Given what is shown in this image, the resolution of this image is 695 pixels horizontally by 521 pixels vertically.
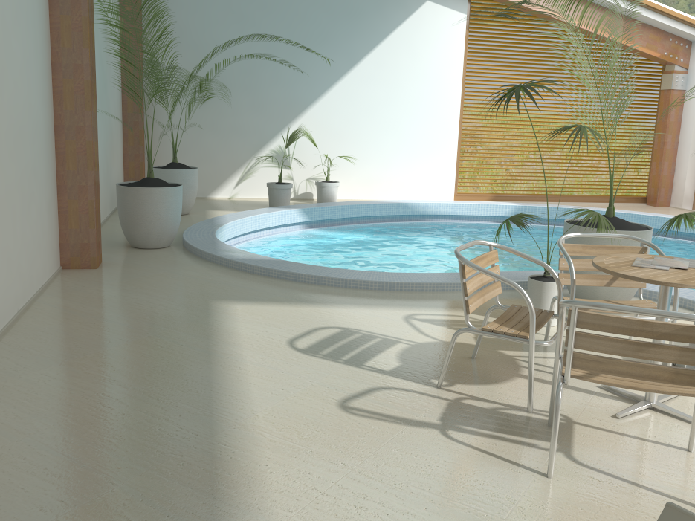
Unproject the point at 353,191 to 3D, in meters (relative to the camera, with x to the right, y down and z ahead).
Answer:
(0.10, -1.22, 11.59)

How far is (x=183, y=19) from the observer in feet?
34.2

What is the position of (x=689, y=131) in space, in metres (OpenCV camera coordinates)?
(6.32, -2.39, 12.13)

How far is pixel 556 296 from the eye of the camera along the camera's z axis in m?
4.06

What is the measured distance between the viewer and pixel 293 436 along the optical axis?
2.88 meters

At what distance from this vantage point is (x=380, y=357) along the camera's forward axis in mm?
3903

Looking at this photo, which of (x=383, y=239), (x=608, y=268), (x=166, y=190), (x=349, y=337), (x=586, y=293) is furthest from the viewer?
(x=383, y=239)

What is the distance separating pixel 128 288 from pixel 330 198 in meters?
6.02

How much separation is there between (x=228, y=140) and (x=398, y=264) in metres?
4.62

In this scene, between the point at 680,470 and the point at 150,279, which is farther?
the point at 150,279

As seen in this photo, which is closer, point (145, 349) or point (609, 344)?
point (609, 344)

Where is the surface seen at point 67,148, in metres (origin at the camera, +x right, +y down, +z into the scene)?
(-2.36, -0.95, 5.55)

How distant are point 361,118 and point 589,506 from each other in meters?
9.55

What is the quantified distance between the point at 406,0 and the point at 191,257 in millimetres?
6880

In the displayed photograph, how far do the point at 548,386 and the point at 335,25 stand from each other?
28.8 ft

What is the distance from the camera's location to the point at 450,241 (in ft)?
30.8

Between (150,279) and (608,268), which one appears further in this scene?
(150,279)

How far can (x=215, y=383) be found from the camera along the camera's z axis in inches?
135

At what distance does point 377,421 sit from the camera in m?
3.07

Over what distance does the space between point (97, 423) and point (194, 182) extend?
6462 mm

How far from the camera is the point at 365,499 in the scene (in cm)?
243

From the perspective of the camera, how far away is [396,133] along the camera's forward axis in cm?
1154

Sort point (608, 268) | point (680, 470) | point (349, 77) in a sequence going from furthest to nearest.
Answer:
point (349, 77)
point (608, 268)
point (680, 470)
